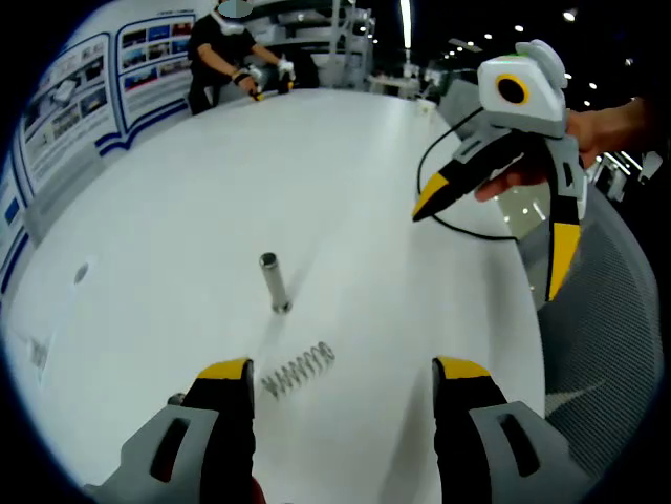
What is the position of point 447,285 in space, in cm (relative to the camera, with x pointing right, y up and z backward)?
(10.4, -2.7, -19.7)

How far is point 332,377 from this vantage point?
0.138 m

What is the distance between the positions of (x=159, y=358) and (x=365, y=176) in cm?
34.2

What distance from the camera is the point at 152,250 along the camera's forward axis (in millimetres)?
200

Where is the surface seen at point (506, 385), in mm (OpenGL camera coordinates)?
(144, -111, -127)

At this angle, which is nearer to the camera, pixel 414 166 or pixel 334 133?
pixel 414 166

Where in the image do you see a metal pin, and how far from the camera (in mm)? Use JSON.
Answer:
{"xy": [275, 281], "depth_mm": 140}

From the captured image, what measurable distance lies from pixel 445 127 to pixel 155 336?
973 mm

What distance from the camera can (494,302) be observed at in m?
0.184

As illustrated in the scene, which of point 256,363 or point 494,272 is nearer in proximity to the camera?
point 256,363

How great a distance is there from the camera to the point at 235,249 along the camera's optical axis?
21.0cm

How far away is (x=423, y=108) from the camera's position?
2.248 ft

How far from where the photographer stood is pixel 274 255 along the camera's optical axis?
13.3 cm

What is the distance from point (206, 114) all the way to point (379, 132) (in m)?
0.840

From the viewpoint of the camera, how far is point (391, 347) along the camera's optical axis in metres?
0.156

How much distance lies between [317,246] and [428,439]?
0.645ft

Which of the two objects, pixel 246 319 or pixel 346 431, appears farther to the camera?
pixel 246 319

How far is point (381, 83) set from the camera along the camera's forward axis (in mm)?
4076

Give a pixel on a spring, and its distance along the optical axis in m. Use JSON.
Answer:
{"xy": [299, 370], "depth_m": 0.140}
